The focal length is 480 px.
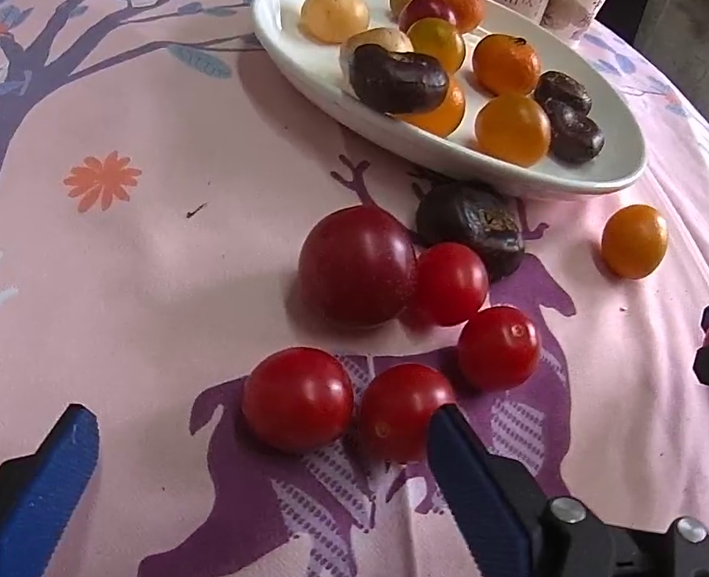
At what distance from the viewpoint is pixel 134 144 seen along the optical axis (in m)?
0.190

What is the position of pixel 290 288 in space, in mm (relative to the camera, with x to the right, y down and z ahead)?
(-22, 0, 169)

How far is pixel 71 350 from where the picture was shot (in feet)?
0.438

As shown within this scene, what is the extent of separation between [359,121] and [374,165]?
25 mm

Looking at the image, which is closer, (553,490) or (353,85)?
(553,490)

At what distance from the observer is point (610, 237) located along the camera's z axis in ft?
0.715

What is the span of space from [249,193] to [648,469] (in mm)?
203

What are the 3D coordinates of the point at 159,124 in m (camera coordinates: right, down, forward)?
(-0.088, -0.077, 0.201)

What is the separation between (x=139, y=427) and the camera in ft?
0.419

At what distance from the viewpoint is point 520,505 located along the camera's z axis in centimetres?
7.9

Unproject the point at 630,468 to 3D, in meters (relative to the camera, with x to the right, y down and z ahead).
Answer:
(0.114, 0.070, 0.162)

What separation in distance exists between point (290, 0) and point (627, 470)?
12.35 inches

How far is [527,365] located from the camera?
0.150 metres

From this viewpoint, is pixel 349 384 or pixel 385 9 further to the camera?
pixel 385 9

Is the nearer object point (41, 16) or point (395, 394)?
point (395, 394)

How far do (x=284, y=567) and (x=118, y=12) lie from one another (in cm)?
33.1

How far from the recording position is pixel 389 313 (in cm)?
15.1

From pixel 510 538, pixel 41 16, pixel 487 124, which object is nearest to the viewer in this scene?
pixel 510 538

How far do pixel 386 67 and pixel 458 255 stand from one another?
3.00 inches

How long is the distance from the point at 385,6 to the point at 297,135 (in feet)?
0.618

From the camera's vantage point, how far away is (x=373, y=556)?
4.92 inches

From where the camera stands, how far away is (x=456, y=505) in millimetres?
100

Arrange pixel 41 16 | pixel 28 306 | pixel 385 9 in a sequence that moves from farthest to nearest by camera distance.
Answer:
pixel 385 9
pixel 41 16
pixel 28 306
